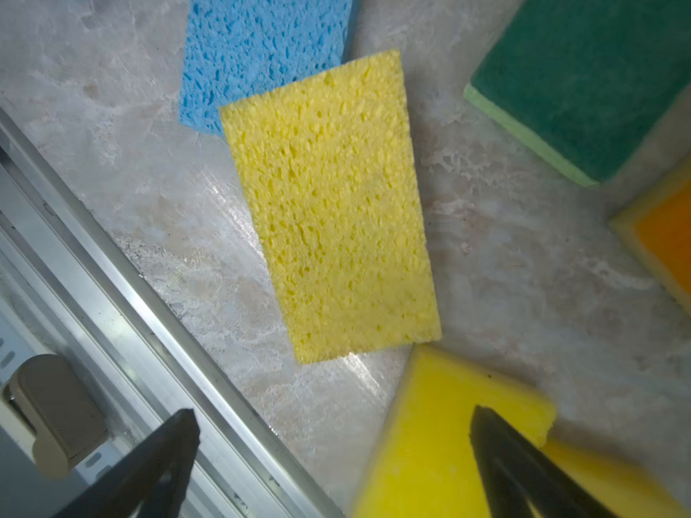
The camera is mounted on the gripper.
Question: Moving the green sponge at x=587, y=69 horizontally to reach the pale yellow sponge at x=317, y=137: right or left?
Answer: left

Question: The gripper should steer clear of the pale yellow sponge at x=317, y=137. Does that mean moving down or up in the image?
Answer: down

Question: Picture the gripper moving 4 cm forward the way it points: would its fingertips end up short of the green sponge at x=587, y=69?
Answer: yes

